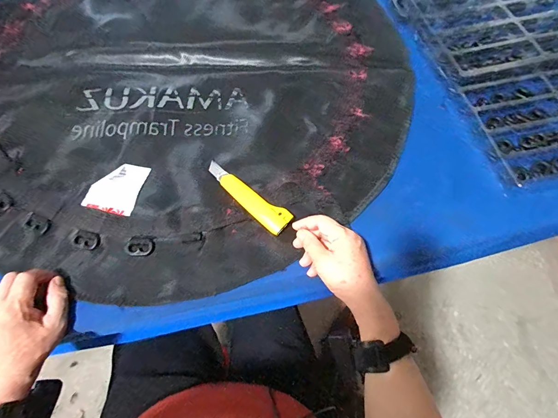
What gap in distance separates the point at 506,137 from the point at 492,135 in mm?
23

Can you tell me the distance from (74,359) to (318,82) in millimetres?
1133

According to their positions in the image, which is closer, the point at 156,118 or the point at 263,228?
the point at 263,228

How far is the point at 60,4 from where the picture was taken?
756 mm

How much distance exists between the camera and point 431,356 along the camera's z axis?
107.2 cm

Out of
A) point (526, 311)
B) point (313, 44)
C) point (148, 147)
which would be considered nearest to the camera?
point (148, 147)

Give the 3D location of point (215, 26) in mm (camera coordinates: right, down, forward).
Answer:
(-150, -434, 767)

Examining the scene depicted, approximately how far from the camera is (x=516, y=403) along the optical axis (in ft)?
3.32

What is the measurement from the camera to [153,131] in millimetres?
573

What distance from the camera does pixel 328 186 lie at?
0.52 m

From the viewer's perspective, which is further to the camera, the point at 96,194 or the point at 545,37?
the point at 545,37

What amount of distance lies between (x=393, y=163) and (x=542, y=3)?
51.8 cm

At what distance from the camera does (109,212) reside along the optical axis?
0.51 meters

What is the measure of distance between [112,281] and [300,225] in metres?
0.28

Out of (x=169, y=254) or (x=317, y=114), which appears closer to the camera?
(x=169, y=254)

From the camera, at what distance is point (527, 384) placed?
3.389 ft

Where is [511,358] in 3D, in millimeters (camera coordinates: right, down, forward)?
(778, 499, 1057)

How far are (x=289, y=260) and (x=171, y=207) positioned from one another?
206 millimetres

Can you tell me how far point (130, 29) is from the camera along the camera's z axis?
0.72 m

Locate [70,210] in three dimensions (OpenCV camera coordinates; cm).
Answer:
(-33.0, 0.2, 51.8)

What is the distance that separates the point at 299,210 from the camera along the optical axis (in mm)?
498

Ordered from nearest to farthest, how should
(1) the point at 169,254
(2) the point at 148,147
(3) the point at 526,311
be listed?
1. (1) the point at 169,254
2. (2) the point at 148,147
3. (3) the point at 526,311

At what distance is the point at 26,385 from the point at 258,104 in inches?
21.10
